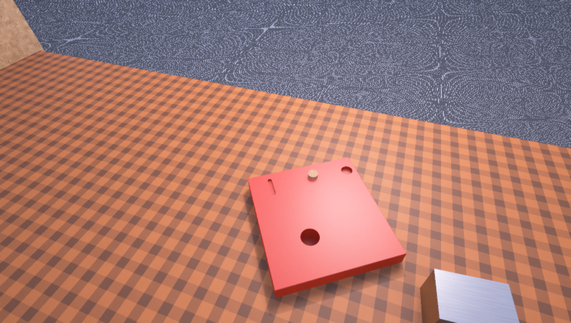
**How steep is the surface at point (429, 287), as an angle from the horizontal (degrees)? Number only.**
90

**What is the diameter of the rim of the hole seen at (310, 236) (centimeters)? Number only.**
3

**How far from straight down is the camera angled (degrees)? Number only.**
45

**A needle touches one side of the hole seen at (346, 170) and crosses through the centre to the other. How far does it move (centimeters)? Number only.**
2

